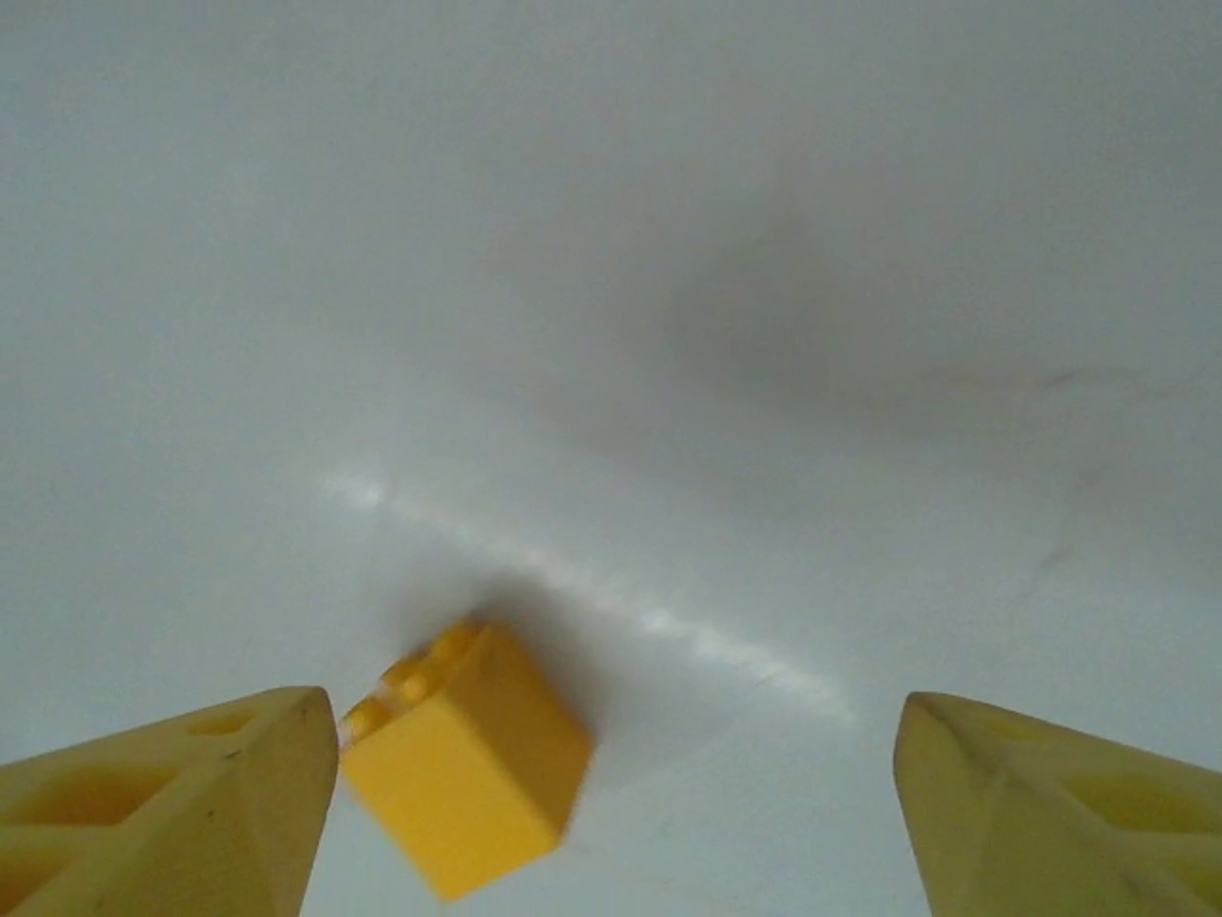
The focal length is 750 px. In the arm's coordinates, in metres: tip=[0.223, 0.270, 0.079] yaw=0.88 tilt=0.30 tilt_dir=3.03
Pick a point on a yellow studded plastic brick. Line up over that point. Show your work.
Yellow studded plastic brick: at (478, 759)
Going straight down, the gripper lands at: (670, 553)
Gap right in the image ≈ -0.033 m
Gap up in the image ≈ -0.032 m
Image right, in the arm's axes = (cos(yaw), sin(yaw)) = (cos(0.88), sin(0.88)) = (0.637, 0.771)
Image up, in the arm's axes = (-sin(yaw), cos(yaw)) = (-0.771, 0.637)
Move = gap right × image right + gap up × image up = -0.033 × (0.637, 0.771) + (-0.032) × (-0.771, 0.637) = (0.004, -0.046) m
Goal = tip + move = (0.223, 0.270) + (0.004, -0.046) = (0.227, 0.224) m
Distance to move = √(0.004² + (-0.046)²) = 0.046 m
Lined up before moving (within 0.02 m)? 0.046 ≥ 0.02, so no
